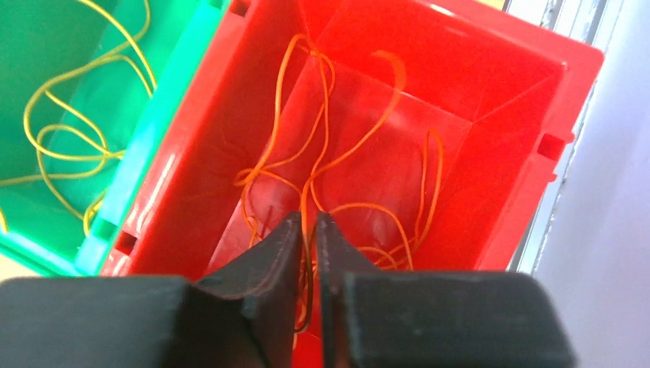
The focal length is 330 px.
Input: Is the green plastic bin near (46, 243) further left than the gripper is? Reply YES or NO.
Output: YES
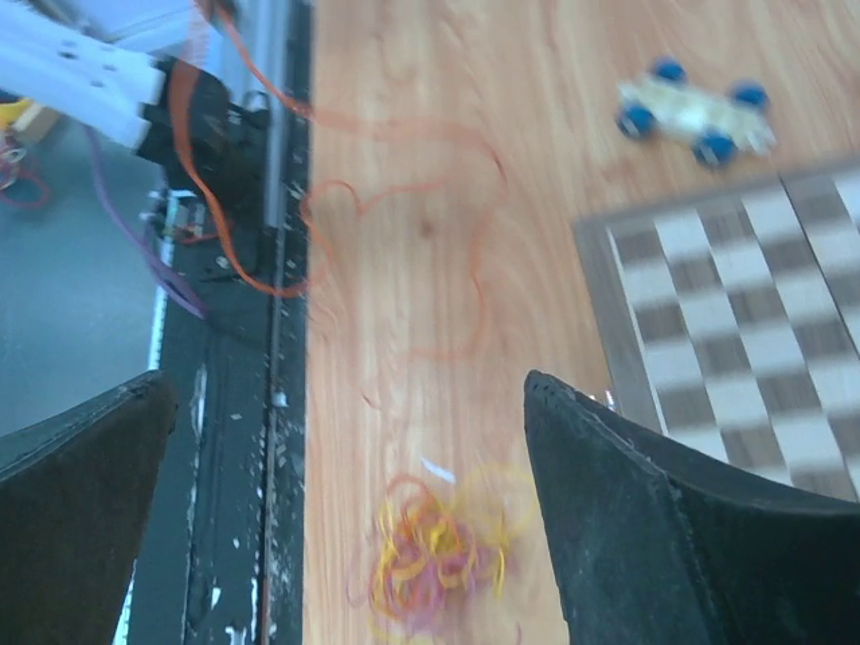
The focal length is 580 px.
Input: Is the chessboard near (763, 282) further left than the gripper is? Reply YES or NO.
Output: NO
